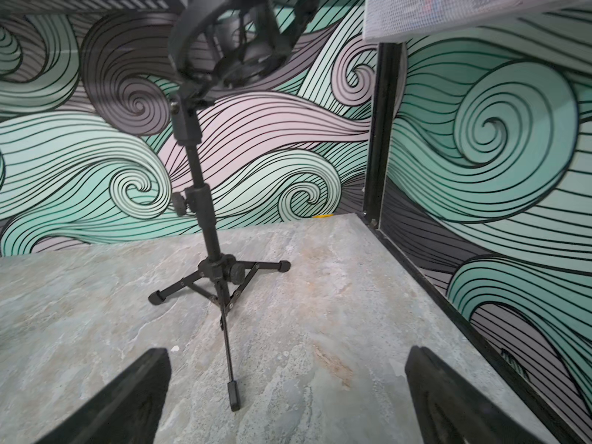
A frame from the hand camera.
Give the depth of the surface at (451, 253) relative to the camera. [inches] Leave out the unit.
14.4
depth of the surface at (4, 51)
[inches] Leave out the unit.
13.6
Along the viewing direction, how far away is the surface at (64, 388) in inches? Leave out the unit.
9.0
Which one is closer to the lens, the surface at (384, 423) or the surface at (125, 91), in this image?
surface at (384, 423)
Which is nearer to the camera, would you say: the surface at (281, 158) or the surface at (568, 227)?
surface at (568, 227)
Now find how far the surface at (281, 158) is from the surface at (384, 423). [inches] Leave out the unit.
16.8
